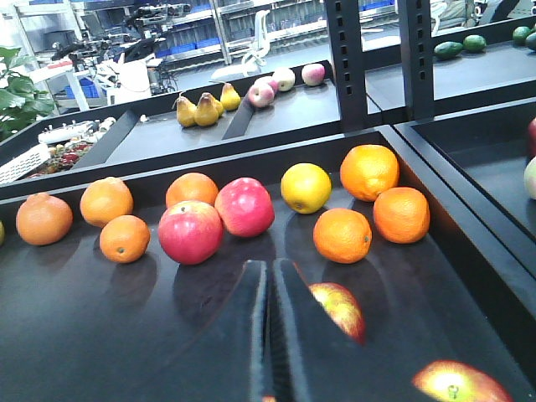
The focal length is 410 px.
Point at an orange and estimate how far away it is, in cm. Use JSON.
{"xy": [341, 232], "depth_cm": 52.2}
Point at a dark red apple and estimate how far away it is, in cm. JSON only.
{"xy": [190, 228], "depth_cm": 58.9}
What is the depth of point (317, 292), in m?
0.40
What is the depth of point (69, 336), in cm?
54.4
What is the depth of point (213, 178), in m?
0.83
